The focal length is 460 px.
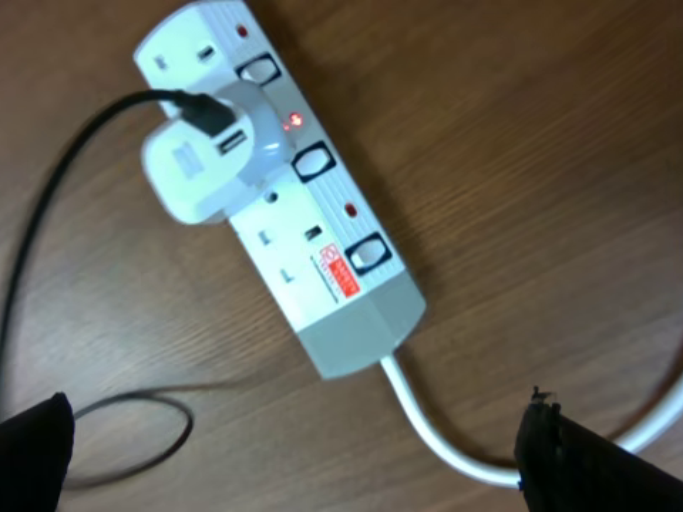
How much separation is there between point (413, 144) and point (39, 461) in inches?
8.58

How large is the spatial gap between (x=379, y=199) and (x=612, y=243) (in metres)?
0.12

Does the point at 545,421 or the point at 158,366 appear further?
the point at 158,366

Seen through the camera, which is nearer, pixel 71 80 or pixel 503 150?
pixel 503 150

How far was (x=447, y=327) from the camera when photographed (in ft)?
0.83

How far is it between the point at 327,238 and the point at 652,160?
162mm

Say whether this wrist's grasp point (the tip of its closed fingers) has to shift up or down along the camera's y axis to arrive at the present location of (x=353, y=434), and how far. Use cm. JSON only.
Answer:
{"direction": "down", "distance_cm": 6.7}

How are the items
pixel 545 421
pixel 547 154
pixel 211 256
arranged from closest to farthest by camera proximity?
pixel 545 421, pixel 547 154, pixel 211 256

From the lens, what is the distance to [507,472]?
24.9 centimetres

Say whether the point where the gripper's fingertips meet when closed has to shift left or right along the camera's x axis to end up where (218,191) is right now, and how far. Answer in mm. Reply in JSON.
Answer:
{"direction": "left", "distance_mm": 46}

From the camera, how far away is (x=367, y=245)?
0.767 feet

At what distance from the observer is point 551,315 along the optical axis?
0.815ft

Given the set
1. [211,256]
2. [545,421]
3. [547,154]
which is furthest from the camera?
[211,256]

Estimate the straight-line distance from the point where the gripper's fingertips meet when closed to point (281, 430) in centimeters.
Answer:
18.9

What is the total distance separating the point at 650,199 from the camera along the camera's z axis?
0.24 metres

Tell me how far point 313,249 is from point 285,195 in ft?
0.10

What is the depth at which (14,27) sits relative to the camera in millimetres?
272

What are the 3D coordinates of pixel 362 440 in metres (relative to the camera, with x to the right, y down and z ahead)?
(0.011, 0.105, 0.264)

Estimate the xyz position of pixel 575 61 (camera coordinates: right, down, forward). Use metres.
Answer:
(0.115, -0.096, 0.239)

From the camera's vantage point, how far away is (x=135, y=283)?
27.4 centimetres

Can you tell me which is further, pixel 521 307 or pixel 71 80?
pixel 71 80

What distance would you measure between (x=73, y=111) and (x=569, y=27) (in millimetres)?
282

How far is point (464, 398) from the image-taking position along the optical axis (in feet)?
0.84

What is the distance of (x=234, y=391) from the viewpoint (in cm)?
27.1

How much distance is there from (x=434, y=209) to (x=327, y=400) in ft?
0.40

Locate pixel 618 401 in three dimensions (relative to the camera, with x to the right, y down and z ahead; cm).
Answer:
(13.9, 7.4, 24.8)

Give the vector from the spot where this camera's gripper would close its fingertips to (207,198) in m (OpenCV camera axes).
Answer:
(-0.052, -0.061, 0.113)
